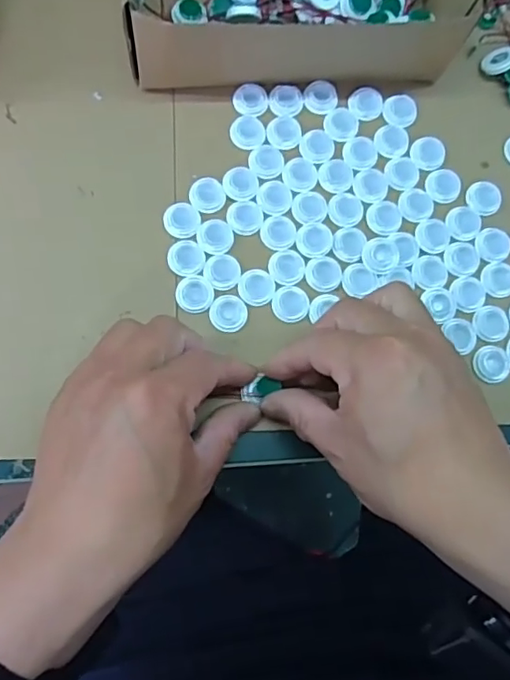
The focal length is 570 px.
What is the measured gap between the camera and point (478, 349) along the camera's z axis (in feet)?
1.185

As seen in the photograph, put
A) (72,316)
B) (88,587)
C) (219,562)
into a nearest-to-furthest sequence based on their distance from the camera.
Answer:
(88,587) < (72,316) < (219,562)

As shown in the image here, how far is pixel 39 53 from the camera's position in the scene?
14.78 inches

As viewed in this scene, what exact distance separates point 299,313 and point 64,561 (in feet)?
0.625

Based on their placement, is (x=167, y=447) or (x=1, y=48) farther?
(x=1, y=48)

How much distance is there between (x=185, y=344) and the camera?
12.02 inches

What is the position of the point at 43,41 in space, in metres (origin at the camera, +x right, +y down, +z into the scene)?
(-0.140, -0.196, 0.377)

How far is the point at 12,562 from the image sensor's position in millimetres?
254

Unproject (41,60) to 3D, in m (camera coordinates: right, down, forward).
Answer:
(-0.141, -0.183, 0.374)

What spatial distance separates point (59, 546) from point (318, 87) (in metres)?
0.318

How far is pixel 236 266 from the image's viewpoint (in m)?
0.355

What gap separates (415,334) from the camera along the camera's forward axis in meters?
0.277

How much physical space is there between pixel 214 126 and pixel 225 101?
0.069 feet

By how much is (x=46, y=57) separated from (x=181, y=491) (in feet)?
0.975

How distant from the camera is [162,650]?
40.4cm

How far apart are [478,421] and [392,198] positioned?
0.552ft

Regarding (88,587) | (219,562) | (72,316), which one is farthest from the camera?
(219,562)

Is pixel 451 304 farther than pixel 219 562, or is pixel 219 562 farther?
pixel 219 562

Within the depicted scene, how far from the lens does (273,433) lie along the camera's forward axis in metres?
0.341

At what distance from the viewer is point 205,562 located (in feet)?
1.450

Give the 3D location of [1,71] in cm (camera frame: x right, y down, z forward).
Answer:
(-16.5, -17.3, 36.8)

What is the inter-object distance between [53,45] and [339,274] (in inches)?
9.51

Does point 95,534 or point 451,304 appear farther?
point 451,304
